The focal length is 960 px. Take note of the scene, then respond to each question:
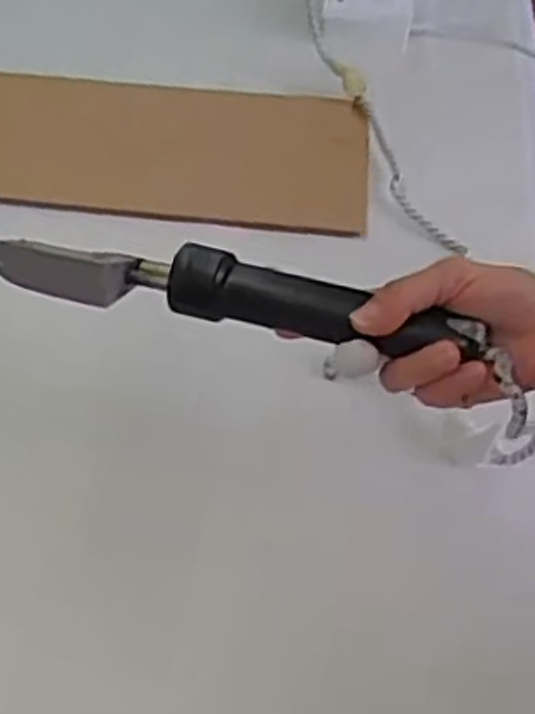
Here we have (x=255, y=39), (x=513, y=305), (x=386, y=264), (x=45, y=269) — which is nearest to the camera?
(x=513, y=305)

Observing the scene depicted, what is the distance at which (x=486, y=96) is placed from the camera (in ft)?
3.381

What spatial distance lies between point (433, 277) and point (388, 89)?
57.6 centimetres

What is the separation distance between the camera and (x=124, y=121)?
941 millimetres

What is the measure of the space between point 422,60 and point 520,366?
0.595 metres

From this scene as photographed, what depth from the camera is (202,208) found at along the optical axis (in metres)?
1.022

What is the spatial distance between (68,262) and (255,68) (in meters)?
0.663

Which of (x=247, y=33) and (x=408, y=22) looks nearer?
(x=408, y=22)

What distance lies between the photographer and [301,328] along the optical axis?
0.505 m

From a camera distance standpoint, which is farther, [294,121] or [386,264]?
[294,121]

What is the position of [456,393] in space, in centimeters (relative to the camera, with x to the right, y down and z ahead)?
(9.3, 1.8, 47.7)

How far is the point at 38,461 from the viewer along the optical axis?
62.6 cm

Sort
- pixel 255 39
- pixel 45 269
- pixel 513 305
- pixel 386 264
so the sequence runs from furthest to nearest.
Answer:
1. pixel 255 39
2. pixel 386 264
3. pixel 45 269
4. pixel 513 305

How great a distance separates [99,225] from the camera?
78.5 cm

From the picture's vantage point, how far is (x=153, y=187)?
1002 millimetres

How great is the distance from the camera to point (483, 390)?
0.473m

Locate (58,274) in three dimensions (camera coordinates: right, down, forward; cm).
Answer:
(-11.5, -4.5, 52.3)

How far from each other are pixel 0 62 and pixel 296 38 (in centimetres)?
118.2

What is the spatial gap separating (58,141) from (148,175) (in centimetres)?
9.7

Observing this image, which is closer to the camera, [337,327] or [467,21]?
[337,327]

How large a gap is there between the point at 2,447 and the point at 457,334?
12.77 inches

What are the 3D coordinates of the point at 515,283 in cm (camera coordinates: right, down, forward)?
(11.8, -3.5, 46.7)

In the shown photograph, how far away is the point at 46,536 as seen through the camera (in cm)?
61.3
